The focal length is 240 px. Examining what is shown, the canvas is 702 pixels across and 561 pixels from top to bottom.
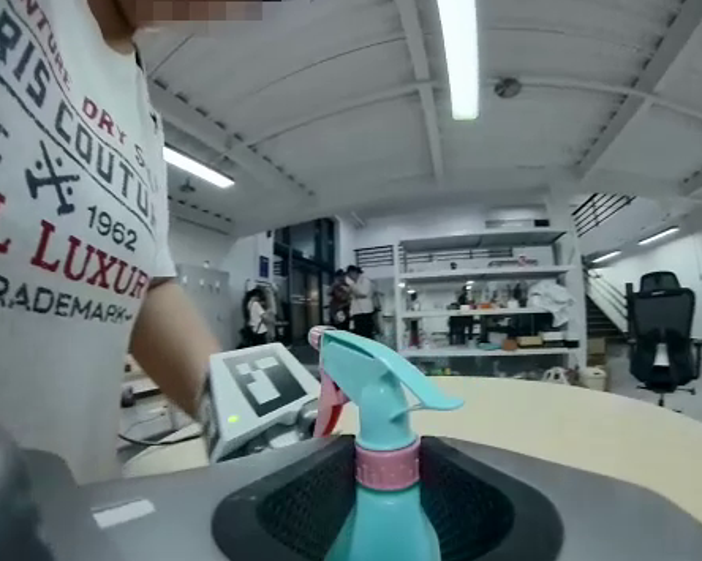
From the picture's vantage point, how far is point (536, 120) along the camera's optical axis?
1.734m

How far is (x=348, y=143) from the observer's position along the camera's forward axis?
8.095 ft

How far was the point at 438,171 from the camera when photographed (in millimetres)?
2586

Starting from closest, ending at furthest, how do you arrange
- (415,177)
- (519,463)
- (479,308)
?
(519,463) → (479,308) → (415,177)

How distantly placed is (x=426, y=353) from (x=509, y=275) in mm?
1264

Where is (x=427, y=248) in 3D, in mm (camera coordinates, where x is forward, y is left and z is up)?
(2829, -929, 404)

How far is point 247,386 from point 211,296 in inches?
151.09

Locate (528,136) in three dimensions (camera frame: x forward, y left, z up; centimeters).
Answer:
(196.5, -180.3, 161.9)

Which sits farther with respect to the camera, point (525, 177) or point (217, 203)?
point (217, 203)

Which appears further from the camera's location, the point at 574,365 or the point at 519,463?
the point at 574,365

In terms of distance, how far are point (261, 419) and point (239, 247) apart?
4.963 metres

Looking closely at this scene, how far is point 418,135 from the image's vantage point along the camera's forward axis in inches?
89.61

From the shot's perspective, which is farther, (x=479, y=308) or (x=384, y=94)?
(x=479, y=308)

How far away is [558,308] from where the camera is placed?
177.4cm

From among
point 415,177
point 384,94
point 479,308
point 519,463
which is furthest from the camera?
point 415,177

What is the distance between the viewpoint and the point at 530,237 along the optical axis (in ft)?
7.156

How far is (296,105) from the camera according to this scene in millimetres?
1931

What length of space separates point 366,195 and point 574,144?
8.788 ft

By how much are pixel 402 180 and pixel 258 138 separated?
1814 millimetres

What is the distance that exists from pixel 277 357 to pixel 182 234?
14.062 ft

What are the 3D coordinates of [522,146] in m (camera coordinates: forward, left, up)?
(2.132, -1.843, 1.595)

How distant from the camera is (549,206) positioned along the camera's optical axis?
7.816ft

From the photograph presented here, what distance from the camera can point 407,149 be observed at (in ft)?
8.232
